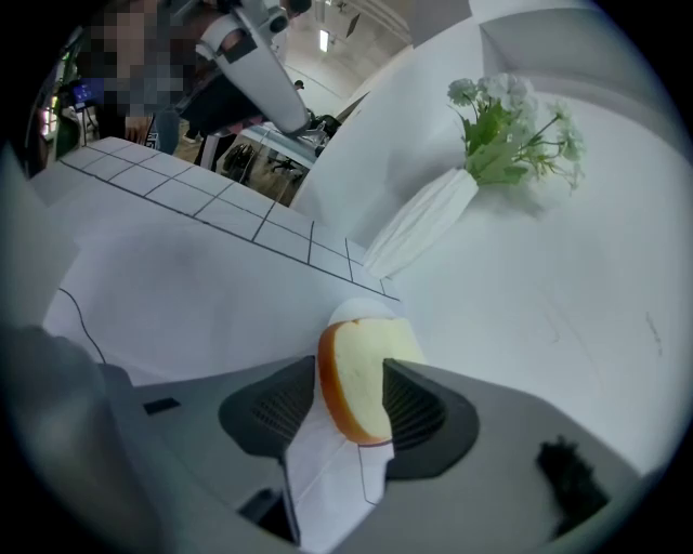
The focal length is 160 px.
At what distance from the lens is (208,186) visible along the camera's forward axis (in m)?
0.154

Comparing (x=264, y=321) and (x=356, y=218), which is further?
(x=356, y=218)

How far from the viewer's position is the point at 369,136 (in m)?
0.357

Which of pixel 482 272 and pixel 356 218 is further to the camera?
pixel 356 218

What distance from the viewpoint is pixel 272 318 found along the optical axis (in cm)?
13.2

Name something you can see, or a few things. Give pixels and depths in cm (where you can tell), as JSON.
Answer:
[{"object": "plate", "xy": [353, 312], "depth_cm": 18.9}, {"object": "curved white wall", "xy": [390, 141], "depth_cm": 36.5}, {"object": "bread", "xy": [357, 379]}]

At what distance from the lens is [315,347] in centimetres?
14.0

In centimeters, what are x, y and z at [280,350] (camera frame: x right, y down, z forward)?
(-5.4, 6.1, 12.1)

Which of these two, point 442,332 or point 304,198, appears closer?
point 442,332

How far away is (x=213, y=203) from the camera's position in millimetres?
149

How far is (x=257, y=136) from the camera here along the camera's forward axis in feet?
1.965

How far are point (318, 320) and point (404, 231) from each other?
0.169 meters

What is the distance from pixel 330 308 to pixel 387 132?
0.470m

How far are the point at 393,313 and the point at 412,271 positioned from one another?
0.311ft

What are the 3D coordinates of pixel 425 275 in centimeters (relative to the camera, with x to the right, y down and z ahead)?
(13.2, 0.0, 26.3)

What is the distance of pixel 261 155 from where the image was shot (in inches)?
73.58

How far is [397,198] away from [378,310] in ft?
1.042

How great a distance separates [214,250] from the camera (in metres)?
0.127
